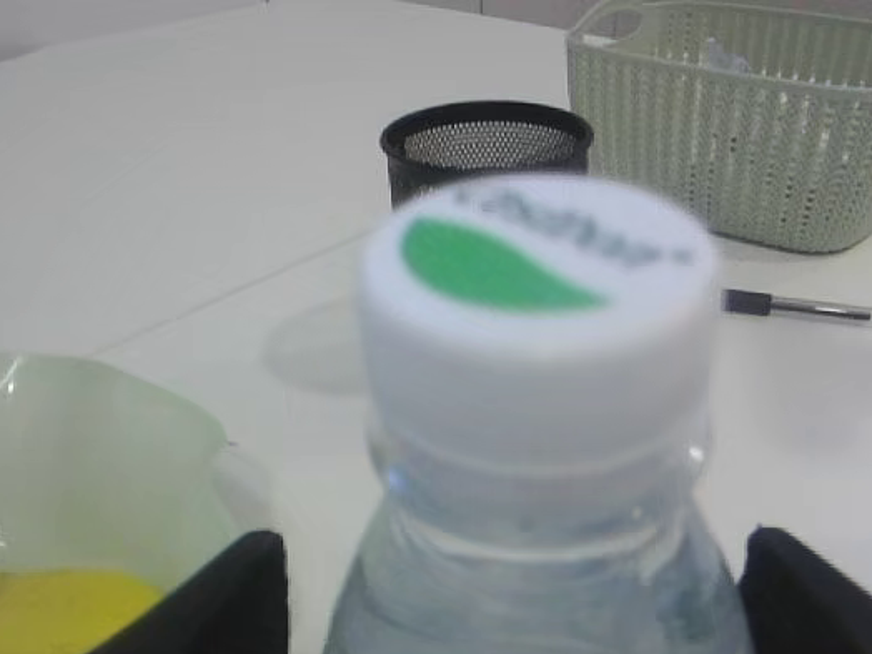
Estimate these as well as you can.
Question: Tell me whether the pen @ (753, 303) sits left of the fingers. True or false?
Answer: false

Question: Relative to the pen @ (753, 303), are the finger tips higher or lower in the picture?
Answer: The finger tips are lower in the picture.

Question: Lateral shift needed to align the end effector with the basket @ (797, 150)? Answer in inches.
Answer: For the basket @ (797, 150): 5.8 in right.

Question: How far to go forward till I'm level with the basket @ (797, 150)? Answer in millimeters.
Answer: 330 mm more.

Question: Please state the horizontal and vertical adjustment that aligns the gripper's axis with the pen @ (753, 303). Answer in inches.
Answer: Move 4.8 in right and 1.6 in down.

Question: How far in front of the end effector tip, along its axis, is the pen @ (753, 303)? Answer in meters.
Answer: Roughly 0.287 m ahead of the tips.

